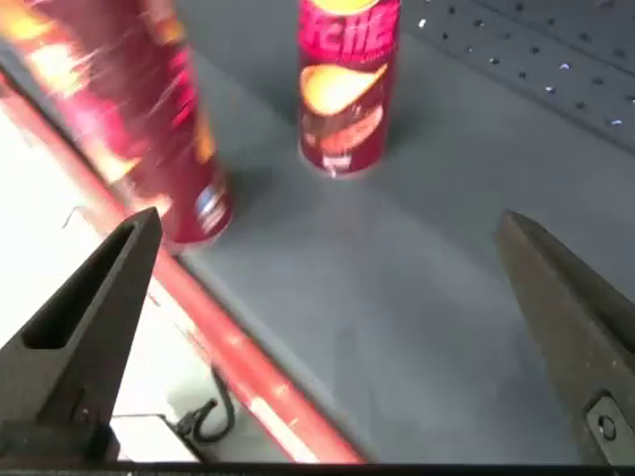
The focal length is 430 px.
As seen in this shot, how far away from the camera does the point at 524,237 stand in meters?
0.109

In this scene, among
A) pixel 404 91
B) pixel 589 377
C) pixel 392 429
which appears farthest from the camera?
pixel 404 91

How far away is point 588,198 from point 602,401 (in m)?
0.282

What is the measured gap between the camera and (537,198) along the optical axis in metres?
0.319

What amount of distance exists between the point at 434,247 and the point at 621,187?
5.86 inches

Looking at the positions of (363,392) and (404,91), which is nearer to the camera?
(363,392)

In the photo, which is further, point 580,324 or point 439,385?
point 439,385

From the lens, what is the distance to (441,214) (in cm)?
31.2

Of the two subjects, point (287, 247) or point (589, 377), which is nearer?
point (589, 377)

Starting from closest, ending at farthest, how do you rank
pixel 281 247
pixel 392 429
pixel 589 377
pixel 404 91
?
1. pixel 589 377
2. pixel 392 429
3. pixel 281 247
4. pixel 404 91

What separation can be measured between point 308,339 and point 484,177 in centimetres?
17.9

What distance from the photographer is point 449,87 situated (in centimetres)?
37.4

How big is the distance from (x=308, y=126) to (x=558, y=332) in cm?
22.8

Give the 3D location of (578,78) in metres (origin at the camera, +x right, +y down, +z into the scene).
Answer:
(0.193, -0.118, 0.333)

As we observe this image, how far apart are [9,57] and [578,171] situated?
52.1cm

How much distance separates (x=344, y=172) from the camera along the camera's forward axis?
0.327m

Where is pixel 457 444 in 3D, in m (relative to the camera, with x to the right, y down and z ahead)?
(0.074, 0.111, 0.236)

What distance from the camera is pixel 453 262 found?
11.53 inches

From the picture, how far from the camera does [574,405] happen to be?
0.298 feet

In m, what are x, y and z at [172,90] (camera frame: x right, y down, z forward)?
(-0.062, -0.063, 0.182)

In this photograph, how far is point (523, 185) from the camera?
32.5 centimetres

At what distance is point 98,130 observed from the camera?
0.593 ft

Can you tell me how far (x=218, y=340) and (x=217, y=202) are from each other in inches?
3.44
